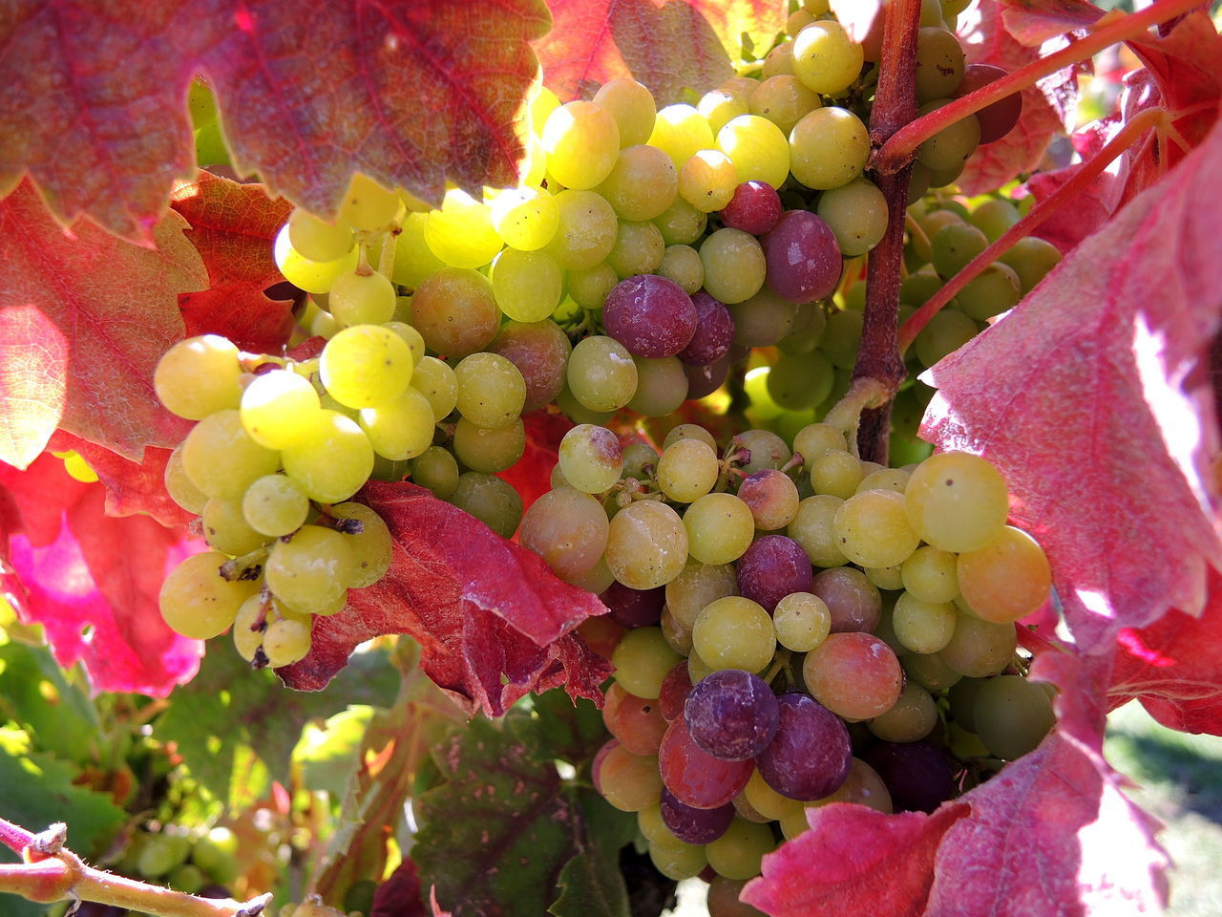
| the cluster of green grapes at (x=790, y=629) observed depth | 7.6 in. |
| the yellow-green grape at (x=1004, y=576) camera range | 7.2 in. |
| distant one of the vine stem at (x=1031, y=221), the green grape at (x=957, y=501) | The vine stem. |
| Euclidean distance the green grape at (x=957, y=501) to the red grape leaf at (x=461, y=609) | 2.9 in. |
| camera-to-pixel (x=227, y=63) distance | 6.9 in. |
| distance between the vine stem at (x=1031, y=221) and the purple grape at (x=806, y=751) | 4.0 in. |
